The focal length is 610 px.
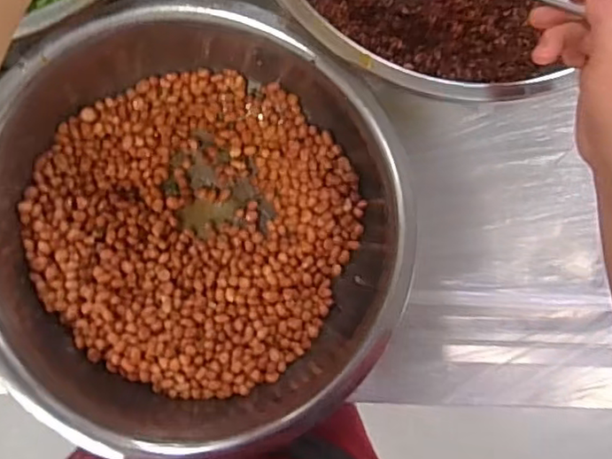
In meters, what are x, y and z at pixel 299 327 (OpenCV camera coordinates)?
(-0.005, 0.085, 0.546)

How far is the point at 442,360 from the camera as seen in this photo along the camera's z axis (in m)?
0.587

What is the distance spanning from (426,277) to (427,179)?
0.095 m

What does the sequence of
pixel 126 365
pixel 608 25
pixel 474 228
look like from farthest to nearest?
pixel 474 228
pixel 126 365
pixel 608 25

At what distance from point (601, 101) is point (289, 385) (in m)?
0.352

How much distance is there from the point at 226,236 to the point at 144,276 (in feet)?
0.263

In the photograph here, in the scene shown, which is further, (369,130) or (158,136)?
(158,136)

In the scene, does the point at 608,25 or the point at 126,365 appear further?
the point at 126,365

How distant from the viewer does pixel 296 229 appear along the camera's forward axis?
1.822 feet

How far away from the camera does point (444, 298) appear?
1.938 feet

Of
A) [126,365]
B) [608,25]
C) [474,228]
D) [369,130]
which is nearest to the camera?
[608,25]

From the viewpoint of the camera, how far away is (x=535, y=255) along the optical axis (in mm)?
573

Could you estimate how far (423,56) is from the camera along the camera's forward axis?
472 millimetres

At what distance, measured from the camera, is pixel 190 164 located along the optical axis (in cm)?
57.5

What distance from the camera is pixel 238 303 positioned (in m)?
0.552

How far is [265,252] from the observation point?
0.565 metres

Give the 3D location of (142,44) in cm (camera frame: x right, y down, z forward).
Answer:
(-15.7, -17.8, 58.5)

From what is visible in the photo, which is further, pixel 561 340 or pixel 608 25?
pixel 561 340

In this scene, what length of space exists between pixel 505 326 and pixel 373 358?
0.182 meters

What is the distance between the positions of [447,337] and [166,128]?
1.080 ft

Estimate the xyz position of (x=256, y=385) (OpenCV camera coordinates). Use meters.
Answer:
(-0.042, 0.132, 0.534)

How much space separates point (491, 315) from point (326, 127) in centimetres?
23.7

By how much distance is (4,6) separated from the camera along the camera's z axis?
210mm
